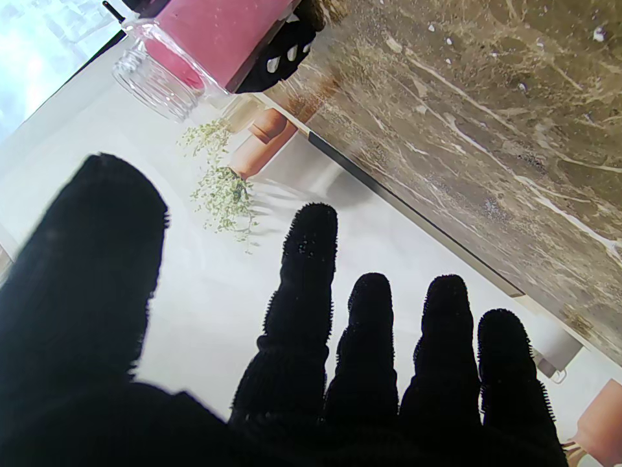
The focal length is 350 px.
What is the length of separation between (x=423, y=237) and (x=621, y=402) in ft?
1.184

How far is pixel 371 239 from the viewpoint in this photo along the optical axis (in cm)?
64.0

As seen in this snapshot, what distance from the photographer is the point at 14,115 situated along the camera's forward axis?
181.1 centimetres

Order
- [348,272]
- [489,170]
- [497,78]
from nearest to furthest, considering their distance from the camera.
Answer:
1. [497,78]
2. [489,170]
3. [348,272]

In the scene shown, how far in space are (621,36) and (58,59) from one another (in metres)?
2.324

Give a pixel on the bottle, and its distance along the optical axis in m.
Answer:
(207, 39), 0.213 m

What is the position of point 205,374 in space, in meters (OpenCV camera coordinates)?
(-0.186, 0.250, 0.640)

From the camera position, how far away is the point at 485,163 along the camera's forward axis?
0.254 meters

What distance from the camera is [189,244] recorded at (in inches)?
29.71

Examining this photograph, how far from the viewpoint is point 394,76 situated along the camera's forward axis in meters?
0.257

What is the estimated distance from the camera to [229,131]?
0.819 m

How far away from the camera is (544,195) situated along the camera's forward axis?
228 mm

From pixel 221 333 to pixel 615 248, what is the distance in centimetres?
60.4

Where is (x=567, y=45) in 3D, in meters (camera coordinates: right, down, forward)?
(0.106, -0.077, 0.137)

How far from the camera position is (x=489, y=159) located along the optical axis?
246 millimetres

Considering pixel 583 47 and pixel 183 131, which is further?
pixel 183 131

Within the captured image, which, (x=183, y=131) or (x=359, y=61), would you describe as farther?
(x=183, y=131)

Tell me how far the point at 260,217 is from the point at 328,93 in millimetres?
378
